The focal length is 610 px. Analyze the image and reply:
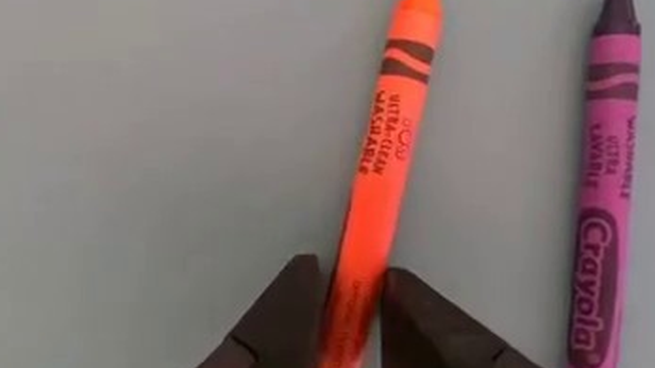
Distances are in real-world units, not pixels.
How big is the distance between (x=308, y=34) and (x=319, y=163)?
22 mm

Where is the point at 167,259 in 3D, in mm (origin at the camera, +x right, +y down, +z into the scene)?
(-28, 13, 104)

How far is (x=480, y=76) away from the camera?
0.111 meters

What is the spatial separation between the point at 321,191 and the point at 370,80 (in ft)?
0.070

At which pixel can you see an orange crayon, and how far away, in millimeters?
(376,170), 101 millimeters

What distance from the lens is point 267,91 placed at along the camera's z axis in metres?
0.107

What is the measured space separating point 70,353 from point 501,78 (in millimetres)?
89

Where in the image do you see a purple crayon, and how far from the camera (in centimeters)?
(606, 170), 10.9 centimeters

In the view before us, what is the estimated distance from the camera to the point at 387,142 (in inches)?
3.98

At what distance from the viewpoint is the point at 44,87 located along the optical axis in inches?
4.02

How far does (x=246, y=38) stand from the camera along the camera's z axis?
0.106 meters

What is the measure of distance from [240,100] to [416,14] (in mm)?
33

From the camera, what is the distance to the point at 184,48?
0.345ft

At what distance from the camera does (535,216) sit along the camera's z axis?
0.368 feet

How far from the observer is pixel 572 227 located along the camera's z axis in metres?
0.113

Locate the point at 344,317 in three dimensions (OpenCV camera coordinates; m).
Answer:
(0.003, 0.022, 0.102)
